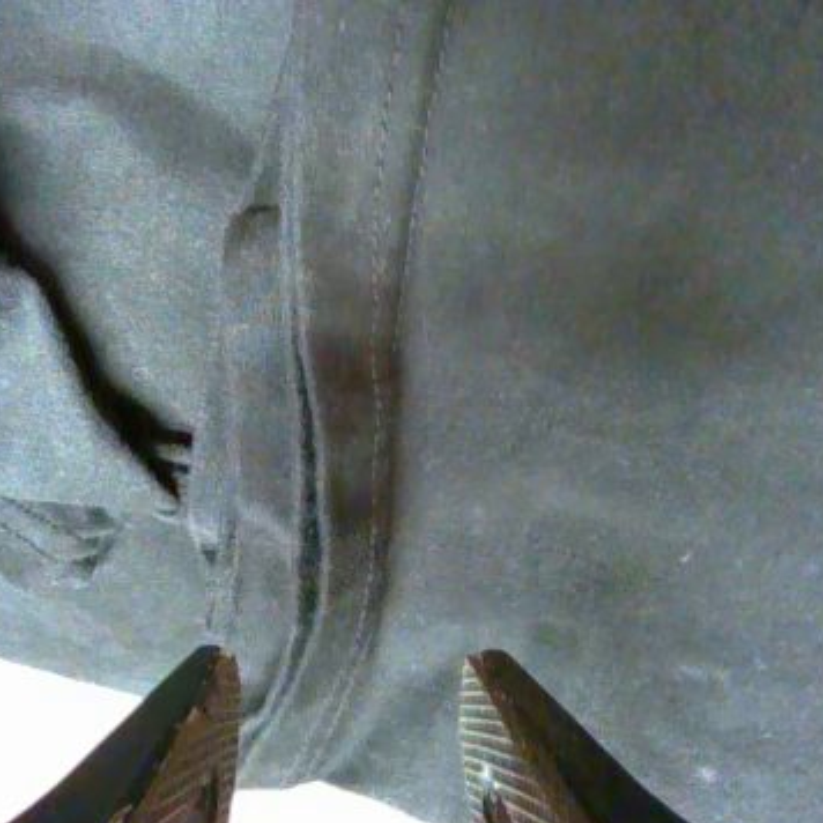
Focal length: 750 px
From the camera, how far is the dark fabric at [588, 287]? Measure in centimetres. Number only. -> 11.7
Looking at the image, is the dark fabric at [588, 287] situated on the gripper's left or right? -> right
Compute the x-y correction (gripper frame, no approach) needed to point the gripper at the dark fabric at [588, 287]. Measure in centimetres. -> right 3.8 and up 4.0
